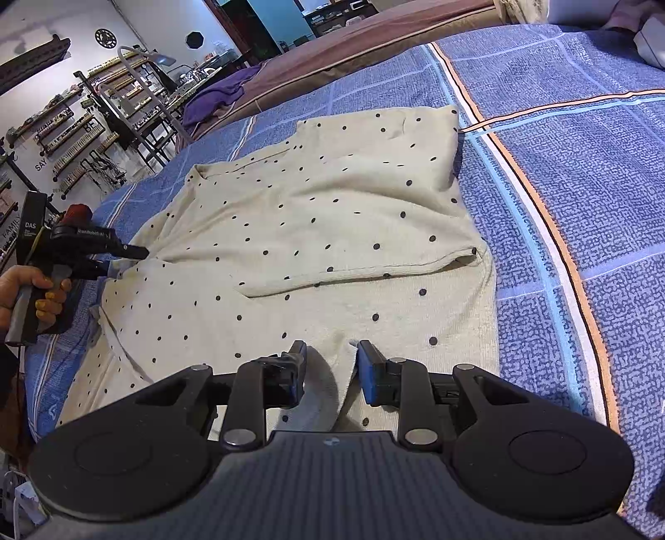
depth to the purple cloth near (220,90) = 0.853 m
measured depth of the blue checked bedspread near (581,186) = 0.147 m
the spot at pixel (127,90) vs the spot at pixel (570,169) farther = the spot at pixel (127,90)
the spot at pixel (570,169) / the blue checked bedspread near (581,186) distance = 0.021 m
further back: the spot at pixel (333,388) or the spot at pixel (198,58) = the spot at pixel (198,58)
